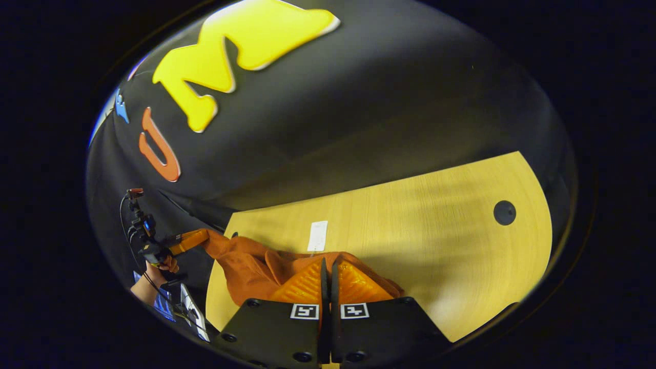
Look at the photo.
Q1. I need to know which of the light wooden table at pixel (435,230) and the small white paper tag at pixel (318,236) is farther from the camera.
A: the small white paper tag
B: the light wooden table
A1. A

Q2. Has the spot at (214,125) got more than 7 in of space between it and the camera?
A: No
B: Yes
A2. B

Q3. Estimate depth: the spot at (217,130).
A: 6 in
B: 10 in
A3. B

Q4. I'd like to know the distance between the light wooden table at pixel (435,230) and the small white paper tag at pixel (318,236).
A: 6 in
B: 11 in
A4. B

